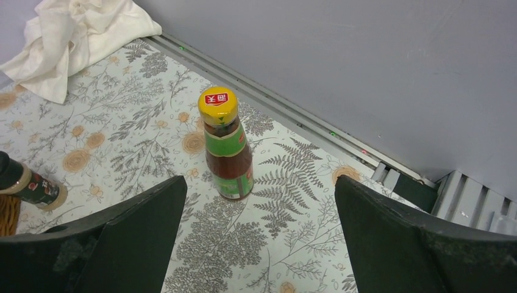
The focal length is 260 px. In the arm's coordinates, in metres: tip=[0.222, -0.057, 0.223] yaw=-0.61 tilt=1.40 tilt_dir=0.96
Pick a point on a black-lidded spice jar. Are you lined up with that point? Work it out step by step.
Black-lidded spice jar: at (44, 192)
Going straight down, the gripper lands at: (261, 249)
Error right in the image ≈ -0.282 m
Error up in the image ≈ 0.061 m
Image right, in the arm's axes = (cos(yaw), sin(yaw)) = (cos(-0.61), sin(-0.61)) = (0.820, -0.573)
Image up, in the arm's axes = (-sin(yaw), cos(yaw)) = (0.573, 0.820)
Move = error right · image right + error up · image up = -0.282 · (0.820, -0.573) + 0.061 · (0.573, 0.820) = (-0.196, 0.212) m
Target = tip + move = (0.222, -0.057) + (-0.196, 0.212) = (0.026, 0.155) m
Distance to move = √((-0.196)² + 0.212²) = 0.289 m
Lined up (within 0.02 m)? 0.289 ≥ 0.02, so no
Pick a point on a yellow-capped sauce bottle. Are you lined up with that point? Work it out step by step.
Yellow-capped sauce bottle: at (228, 149)
Going straight down, the gripper lands at: (261, 249)
Error right in the image ≈ -0.031 m
Error up in the image ≈ 0.067 m
Image right, in the arm's axes = (cos(yaw), sin(yaw)) = (cos(-0.61), sin(-0.61)) = (0.820, -0.573)
Image up, in the arm's axes = (-sin(yaw), cos(yaw)) = (0.573, 0.820)
Move = error right · image right + error up · image up = -0.031 · (0.820, -0.573) + 0.067 · (0.573, 0.820) = (0.013, 0.073) m
Target = tip + move = (0.222, -0.057) + (0.013, 0.073) = (0.235, 0.016) m
Distance to move = √(0.013² + 0.073²) = 0.074 m
Lined up (within 0.02 m)? 0.074 ≥ 0.02, so no
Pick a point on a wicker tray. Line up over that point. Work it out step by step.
Wicker tray: at (11, 204)
Going straight down, the gripper lands at: (261, 249)
Error right in the image ≈ -0.342 m
Error up in the image ≈ 0.053 m
Image right, in the arm's axes = (cos(yaw), sin(yaw)) = (cos(-0.61), sin(-0.61)) = (0.820, -0.573)
Image up, in the arm's axes = (-sin(yaw), cos(yaw)) = (0.573, 0.820)
Move = error right · image right + error up · image up = -0.342 · (0.820, -0.573) + 0.053 · (0.573, 0.820) = (-0.250, 0.239) m
Target = tip + move = (0.222, -0.057) + (-0.250, 0.239) = (-0.028, 0.182) m
Distance to move = √((-0.250)² + 0.239²) = 0.346 m
Lined up before the move (within 0.02 m)? 0.346 ≥ 0.02, so no
